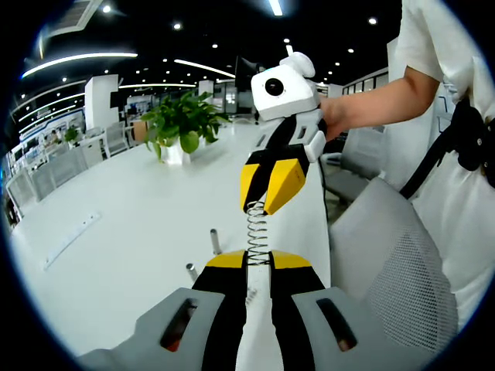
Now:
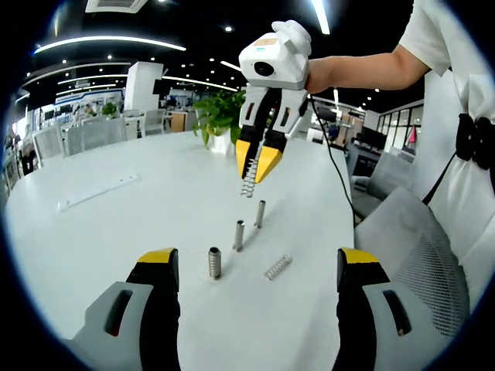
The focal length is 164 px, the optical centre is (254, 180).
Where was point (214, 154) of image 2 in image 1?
[171, 167]
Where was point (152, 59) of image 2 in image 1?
[106, 71]
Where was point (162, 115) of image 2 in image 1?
[123, 128]
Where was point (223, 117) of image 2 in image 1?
[170, 127]
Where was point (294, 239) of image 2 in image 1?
[259, 259]
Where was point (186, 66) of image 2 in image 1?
[141, 71]
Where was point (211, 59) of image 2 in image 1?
[164, 60]
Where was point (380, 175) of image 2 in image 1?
[352, 148]
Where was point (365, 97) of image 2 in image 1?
[326, 71]
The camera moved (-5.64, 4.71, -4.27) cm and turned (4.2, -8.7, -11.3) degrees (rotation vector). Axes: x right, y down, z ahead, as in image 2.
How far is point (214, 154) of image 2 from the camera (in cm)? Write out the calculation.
Match in image 1: (171, 167)
Lens distortion: too large to triangulate
Estimated depth ≈ 69.7 cm
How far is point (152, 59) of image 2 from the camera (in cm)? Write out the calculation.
Match in image 1: (106, 71)
Lens distortion: too large to triangulate
Estimated depth ≈ 360.7 cm
